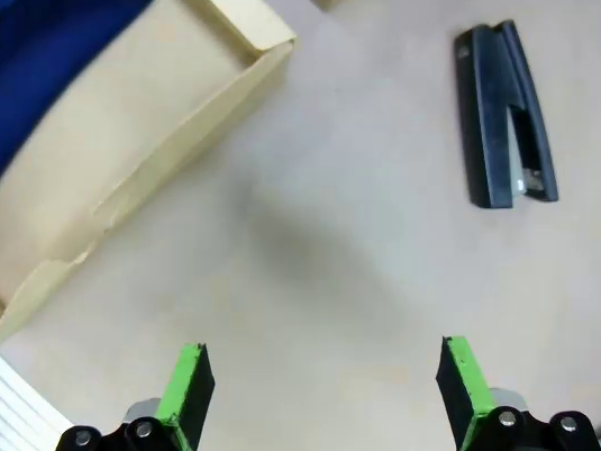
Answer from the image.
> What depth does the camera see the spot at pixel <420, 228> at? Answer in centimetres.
25.3 centimetres
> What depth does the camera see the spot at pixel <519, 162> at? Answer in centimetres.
23.2 centimetres
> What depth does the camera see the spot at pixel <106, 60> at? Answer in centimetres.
21.4 centimetres
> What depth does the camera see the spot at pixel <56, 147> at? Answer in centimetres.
22.0 centimetres
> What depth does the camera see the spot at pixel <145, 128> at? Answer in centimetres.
22.5 centimetres
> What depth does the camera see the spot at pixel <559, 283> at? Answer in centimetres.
27.2 centimetres
